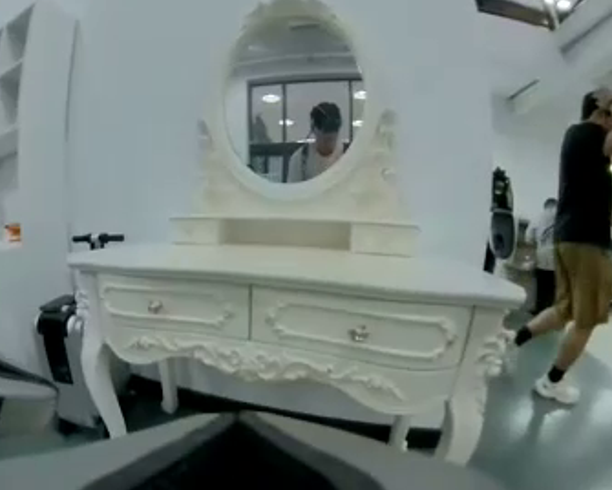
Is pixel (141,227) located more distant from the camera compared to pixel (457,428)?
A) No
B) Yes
B
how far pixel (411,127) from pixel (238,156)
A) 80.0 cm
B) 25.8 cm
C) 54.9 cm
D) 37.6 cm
C
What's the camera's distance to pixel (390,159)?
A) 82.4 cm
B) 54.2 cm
A
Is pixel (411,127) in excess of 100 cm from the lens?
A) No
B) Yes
A
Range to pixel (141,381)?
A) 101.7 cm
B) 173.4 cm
A
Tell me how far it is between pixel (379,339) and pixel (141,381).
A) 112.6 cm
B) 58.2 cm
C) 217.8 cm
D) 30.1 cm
A
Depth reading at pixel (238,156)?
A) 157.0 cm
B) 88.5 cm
B
